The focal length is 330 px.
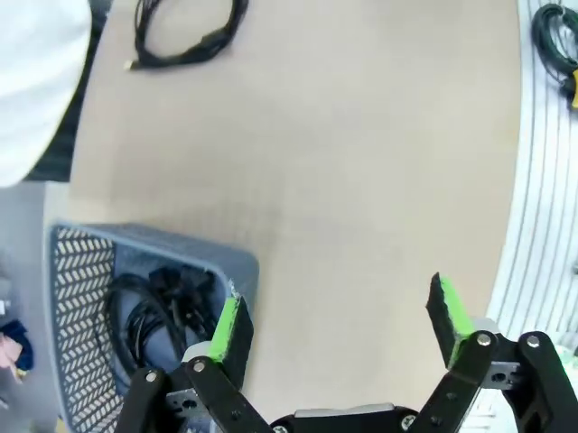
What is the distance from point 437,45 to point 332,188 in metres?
0.219

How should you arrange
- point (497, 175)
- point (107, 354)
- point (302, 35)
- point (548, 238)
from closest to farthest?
1. point (497, 175)
2. point (302, 35)
3. point (107, 354)
4. point (548, 238)

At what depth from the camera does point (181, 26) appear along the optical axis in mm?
372

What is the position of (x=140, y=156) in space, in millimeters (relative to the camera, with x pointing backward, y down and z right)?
(-393, -85, -196)

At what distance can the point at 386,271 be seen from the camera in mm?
352

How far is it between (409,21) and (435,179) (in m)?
0.197

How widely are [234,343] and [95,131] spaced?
42.7 centimetres

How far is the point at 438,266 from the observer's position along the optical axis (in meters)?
0.342

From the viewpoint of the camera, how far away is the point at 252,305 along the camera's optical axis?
36.9 cm

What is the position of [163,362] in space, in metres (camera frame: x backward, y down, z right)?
(-0.404, 0.196, -0.176)

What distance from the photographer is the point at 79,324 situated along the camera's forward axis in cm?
34.3

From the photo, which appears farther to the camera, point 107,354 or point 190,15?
point 107,354

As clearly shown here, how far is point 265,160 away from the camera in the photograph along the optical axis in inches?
14.42

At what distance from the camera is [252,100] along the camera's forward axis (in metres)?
0.364

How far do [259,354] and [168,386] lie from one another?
31.1 cm

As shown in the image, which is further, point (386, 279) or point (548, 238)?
point (548, 238)

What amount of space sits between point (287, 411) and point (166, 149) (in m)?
0.374

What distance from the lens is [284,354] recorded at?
1.240 ft

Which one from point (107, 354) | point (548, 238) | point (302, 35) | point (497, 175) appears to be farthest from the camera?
point (548, 238)

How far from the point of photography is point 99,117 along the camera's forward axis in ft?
1.317

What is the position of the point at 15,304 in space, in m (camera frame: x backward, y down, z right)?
(-1.653, 0.580, -1.915)

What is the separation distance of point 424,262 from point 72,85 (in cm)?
54.4
